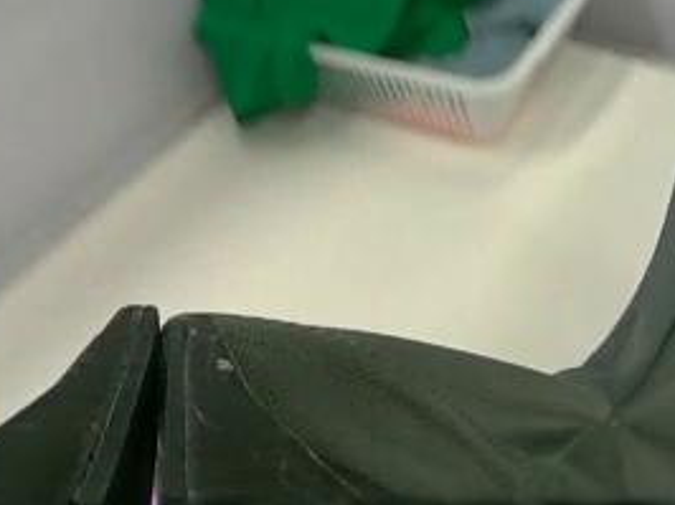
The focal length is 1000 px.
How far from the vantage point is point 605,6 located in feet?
3.520

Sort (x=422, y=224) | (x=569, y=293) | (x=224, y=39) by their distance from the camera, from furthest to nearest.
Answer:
(x=224, y=39), (x=422, y=224), (x=569, y=293)

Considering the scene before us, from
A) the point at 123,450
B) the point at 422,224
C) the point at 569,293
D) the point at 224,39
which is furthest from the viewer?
the point at 224,39

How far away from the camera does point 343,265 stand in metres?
0.896

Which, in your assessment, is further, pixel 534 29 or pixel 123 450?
pixel 534 29

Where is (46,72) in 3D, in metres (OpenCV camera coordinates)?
(-0.276, -0.172, 0.914)

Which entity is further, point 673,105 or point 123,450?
point 673,105

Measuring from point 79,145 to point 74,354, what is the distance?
22.9 centimetres

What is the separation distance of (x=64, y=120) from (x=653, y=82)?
573 millimetres

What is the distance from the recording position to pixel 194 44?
3.453 ft

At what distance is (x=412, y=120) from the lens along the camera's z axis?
98.5 centimetres

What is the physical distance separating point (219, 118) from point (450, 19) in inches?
10.55

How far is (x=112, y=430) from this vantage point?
94 millimetres

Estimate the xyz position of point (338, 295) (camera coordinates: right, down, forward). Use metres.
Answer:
(-0.001, 0.037, 0.873)

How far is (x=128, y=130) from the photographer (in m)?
1.024

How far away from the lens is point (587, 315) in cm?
82.3

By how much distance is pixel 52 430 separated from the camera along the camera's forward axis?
0.093 m

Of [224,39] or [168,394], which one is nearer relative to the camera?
[168,394]

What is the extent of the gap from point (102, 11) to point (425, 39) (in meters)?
0.312

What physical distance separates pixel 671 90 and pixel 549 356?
334 mm

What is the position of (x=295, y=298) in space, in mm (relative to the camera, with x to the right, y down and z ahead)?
(-39, 40, 878)

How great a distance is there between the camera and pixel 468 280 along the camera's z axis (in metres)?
0.865

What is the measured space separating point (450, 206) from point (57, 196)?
38.9 centimetres
